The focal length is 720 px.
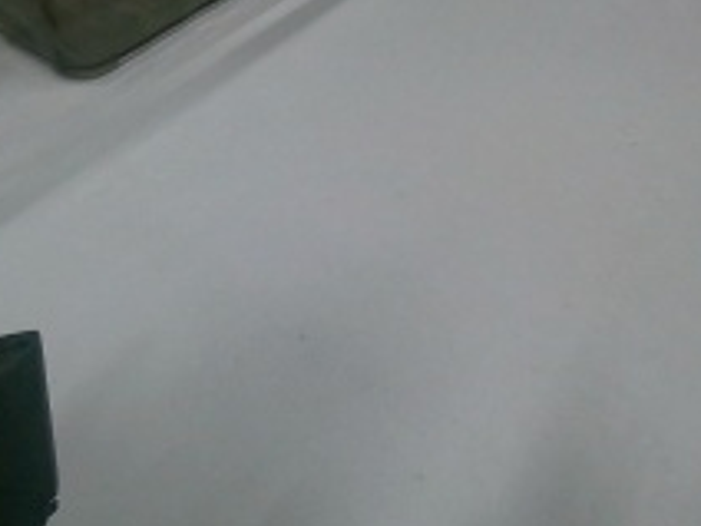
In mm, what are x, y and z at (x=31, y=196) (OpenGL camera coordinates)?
(-81, 17, -181)

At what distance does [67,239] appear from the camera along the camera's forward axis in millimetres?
173

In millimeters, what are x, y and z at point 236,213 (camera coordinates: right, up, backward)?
(-29, 12, -182)

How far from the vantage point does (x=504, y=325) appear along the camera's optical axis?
0.539 ft

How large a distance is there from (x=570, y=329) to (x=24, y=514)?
12.4 cm

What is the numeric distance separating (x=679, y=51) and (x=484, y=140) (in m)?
0.087

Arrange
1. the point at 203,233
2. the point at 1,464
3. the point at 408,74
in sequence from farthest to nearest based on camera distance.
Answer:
the point at 408,74, the point at 203,233, the point at 1,464

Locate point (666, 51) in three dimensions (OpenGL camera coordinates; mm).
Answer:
(104, 69, -242)

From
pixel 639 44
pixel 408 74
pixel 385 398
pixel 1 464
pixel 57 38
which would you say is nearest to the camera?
pixel 1 464

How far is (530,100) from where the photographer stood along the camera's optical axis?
0.720 ft

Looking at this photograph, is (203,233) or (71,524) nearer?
(71,524)

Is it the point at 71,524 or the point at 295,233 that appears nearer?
the point at 71,524

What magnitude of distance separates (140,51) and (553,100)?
0.126 m

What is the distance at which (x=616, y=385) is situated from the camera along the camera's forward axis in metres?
0.156

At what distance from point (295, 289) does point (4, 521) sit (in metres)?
0.100

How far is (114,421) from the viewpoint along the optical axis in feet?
0.467

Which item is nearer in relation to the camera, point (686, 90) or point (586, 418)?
point (586, 418)

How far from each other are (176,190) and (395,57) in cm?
8.6

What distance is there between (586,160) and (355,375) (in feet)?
0.319

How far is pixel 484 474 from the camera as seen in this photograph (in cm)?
14.0

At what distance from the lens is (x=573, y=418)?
150 mm

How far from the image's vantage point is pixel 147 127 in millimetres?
200

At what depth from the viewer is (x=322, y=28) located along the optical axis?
237 millimetres
